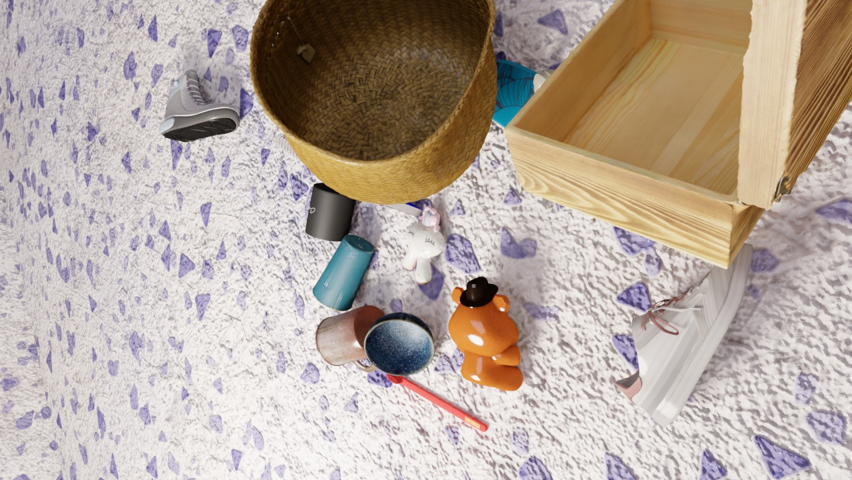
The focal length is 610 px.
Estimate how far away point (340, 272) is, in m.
1.045
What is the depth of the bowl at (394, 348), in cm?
99.8
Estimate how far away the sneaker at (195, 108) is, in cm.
136.8
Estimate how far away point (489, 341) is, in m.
0.831
